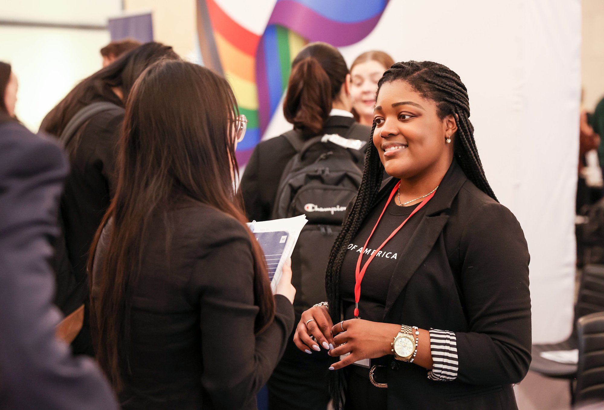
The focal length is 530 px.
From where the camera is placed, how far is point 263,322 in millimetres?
1259

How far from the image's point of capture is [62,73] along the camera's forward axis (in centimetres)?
913

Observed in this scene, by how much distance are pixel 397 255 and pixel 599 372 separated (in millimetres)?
1361

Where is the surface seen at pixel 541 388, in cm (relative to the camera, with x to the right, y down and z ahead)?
(144, 110, 316)

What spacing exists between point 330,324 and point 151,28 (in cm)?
509

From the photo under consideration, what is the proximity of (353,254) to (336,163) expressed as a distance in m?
0.66

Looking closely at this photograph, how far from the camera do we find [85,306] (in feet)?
7.15

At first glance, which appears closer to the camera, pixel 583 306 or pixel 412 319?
pixel 412 319

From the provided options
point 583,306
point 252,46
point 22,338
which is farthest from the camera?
point 252,46

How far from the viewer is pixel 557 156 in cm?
278

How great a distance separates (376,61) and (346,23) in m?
0.44

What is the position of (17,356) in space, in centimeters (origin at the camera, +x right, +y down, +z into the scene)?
(-31, 16, 56)

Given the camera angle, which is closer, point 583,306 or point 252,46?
point 583,306

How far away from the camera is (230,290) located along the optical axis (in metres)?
1.09

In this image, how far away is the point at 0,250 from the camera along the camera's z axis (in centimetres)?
58

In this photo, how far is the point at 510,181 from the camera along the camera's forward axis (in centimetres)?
266

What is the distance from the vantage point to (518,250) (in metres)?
1.36

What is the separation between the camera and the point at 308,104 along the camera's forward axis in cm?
234

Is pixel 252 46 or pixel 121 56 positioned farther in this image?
pixel 252 46

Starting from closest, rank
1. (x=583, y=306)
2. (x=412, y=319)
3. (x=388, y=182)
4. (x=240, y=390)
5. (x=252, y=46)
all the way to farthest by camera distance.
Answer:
(x=240, y=390) < (x=412, y=319) < (x=388, y=182) < (x=583, y=306) < (x=252, y=46)

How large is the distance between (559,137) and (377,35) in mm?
1210

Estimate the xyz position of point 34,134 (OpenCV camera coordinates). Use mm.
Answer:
(-324, -86, 638)

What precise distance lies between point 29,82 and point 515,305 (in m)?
9.42
